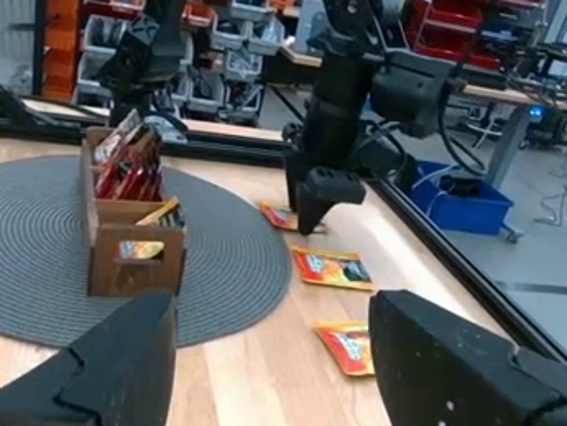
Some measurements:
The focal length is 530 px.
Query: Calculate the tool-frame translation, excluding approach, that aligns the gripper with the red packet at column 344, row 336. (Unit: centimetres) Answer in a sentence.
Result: In the gripper's own frame, pointing the fingers straight at the red packet at column 344, row 336 calls for a shift of 9.1 cm right and 20.4 cm down.
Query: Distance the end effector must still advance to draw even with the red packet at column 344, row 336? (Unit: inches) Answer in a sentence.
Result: Only counting the approach direction, the red packet at column 344, row 336 is forward of the fingertip plane by 11.2 in.
